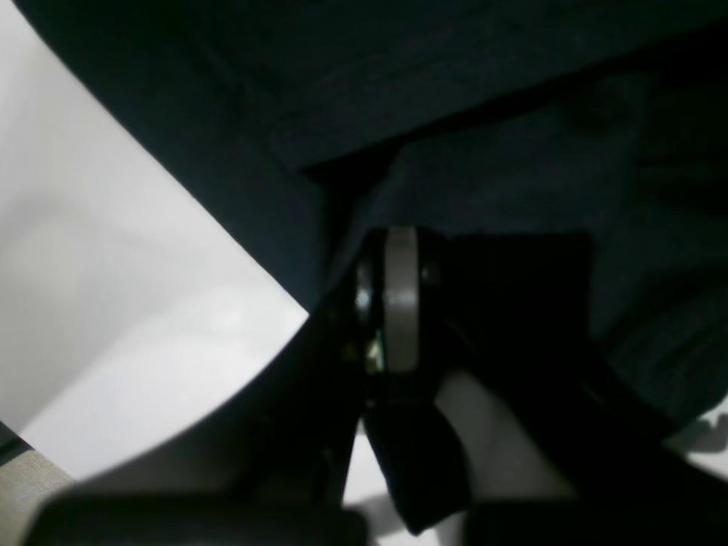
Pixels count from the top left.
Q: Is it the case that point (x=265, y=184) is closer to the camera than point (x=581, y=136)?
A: No
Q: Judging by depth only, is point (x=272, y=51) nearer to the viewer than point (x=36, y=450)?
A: Yes
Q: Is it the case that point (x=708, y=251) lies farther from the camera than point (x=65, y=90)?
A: No
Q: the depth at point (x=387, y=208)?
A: 14.6 cm
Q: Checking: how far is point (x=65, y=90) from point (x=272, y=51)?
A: 8.8 cm
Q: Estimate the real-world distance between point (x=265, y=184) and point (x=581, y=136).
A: 11.0 cm
